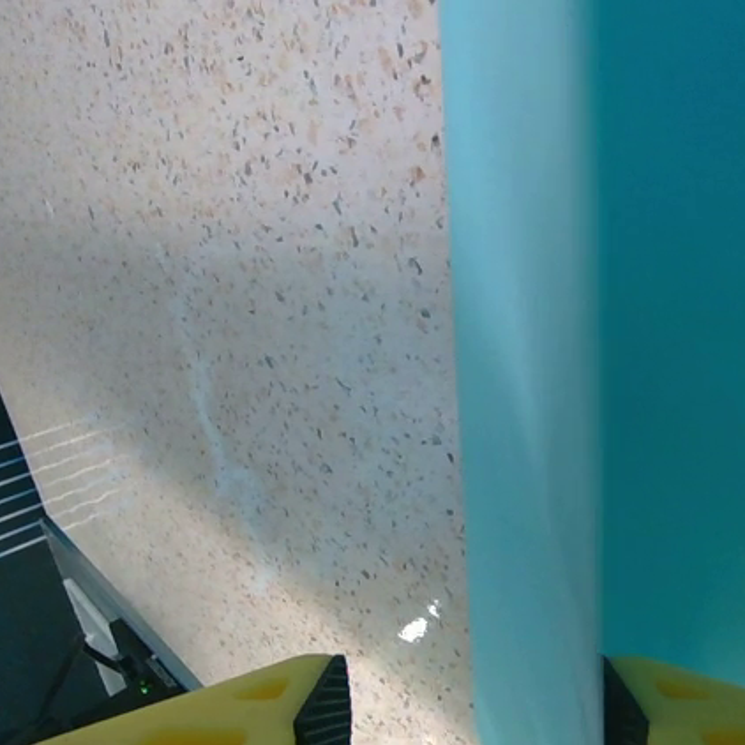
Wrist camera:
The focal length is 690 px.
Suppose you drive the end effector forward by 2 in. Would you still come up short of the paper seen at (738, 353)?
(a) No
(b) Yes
(a)
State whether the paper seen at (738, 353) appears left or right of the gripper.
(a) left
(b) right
(b)
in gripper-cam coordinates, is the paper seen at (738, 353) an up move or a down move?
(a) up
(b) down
(a)
